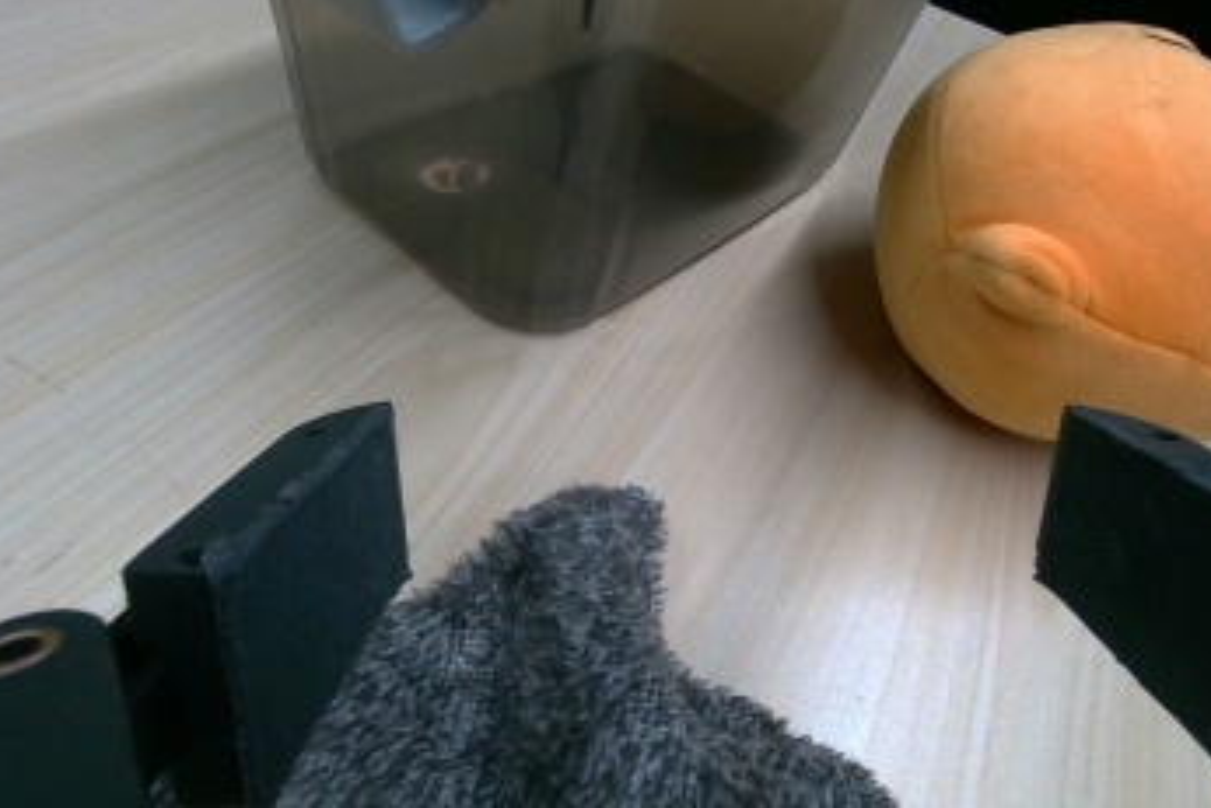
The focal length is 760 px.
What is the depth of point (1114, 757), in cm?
18.1
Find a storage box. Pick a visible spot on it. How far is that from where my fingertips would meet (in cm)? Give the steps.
Where the fingertips would meet: pixel (723, 432), depth ≈ 11.2 cm
Storage box: pixel (561, 141), depth ≈ 17.8 cm
Forward = object depth - fingertip depth = 17.8 - 11.2 = 6.6 cm
Right of the fingertips ≈ -3.2 cm
Down from the fingertips ≈ -6.4 cm
Straight-line distance = √(forward² + right² + down²) = √(6.6² + (-3.2)² + (-6.4)²) = 9.7 cm
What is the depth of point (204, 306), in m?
0.22
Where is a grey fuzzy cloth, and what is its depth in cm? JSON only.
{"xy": [579, 687], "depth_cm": 12.5}
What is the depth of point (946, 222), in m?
0.20
